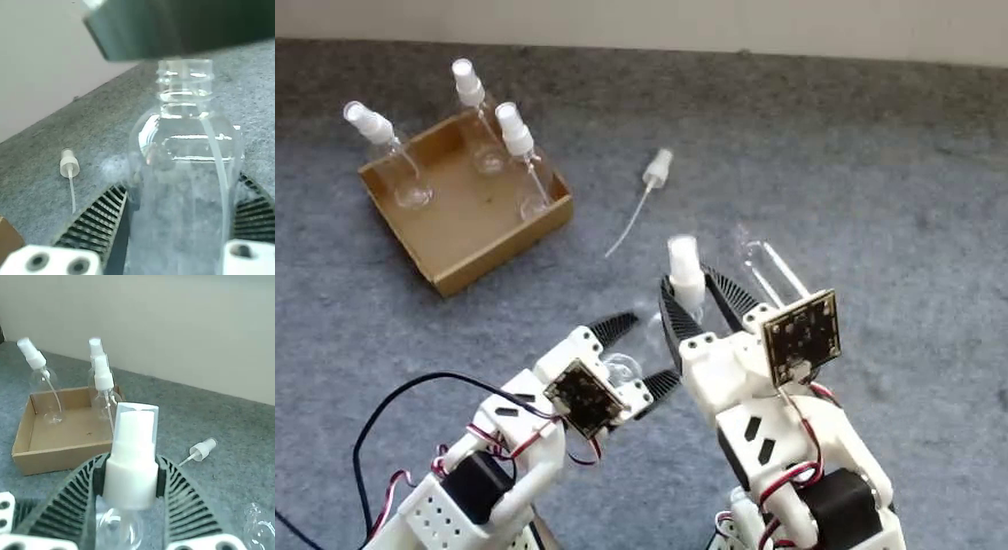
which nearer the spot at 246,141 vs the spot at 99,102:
The spot at 246,141.
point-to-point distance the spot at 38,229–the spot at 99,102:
10.2 inches.
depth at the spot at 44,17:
17.0 inches.
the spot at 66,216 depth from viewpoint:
11.0 inches.
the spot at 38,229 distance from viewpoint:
10.9 inches.
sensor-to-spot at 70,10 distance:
17.8 inches.
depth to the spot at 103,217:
3.9 inches.
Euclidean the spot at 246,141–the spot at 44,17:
14.5 inches.
